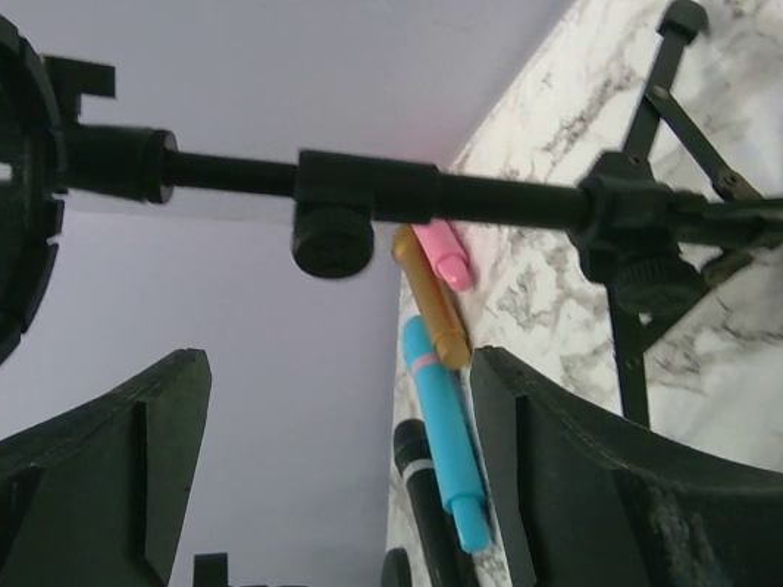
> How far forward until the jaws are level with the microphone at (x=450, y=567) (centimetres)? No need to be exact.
Close to 3 centimetres.
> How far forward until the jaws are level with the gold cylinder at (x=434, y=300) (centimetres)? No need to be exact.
Close to 26 centimetres.
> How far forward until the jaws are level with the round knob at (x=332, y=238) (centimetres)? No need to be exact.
Close to 3 centimetres.
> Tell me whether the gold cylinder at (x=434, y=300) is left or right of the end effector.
Right for the gold cylinder at (x=434, y=300).
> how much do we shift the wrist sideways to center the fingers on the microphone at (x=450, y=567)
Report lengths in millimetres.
Estimate: 71 millimetres to the right.
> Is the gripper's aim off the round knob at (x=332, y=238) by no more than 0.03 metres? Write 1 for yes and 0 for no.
1
